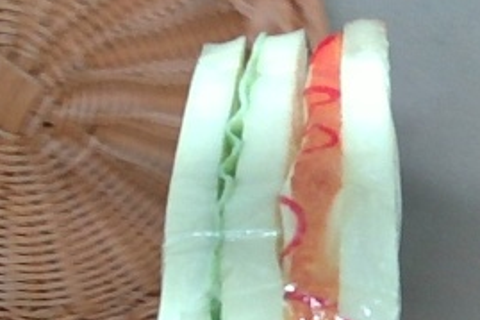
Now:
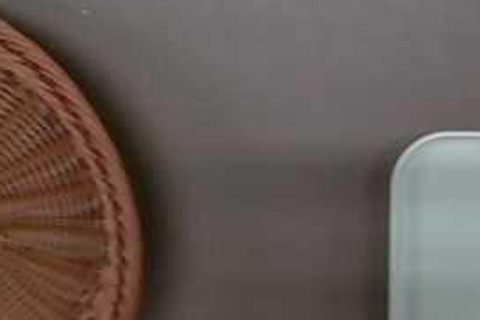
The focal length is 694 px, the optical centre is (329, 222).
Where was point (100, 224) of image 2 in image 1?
hidden
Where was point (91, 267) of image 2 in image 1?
hidden
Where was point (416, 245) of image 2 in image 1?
out of view
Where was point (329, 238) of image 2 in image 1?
out of view
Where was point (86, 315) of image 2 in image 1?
hidden
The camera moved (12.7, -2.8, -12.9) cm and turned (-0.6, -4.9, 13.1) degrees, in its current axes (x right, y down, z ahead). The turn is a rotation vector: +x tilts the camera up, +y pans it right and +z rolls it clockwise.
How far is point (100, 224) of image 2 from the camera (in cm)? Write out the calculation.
Same point in image 1: hidden, so can't triangulate
Estimated depth ≈ 43.7 cm
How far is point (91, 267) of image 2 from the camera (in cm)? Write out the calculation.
Same point in image 1: hidden, so can't triangulate
Estimated depth ≈ 44.6 cm
